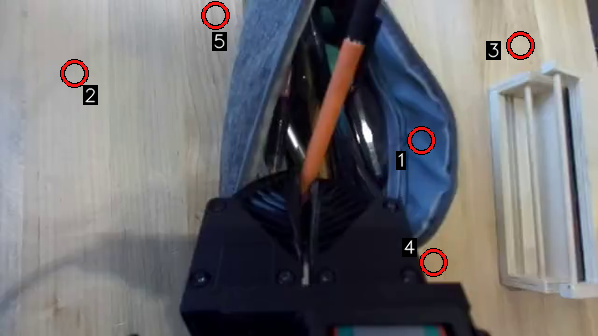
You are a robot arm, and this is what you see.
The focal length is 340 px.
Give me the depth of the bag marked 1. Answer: 193 millimetres or so.
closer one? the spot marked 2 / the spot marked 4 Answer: It looks like the spot marked 2 is nearer.
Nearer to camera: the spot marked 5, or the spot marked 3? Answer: The spot marked 5 is closer.
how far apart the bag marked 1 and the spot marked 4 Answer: Around 142 millimetres, point to point.
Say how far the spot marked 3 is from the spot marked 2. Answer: Looks like 411 millimetres.
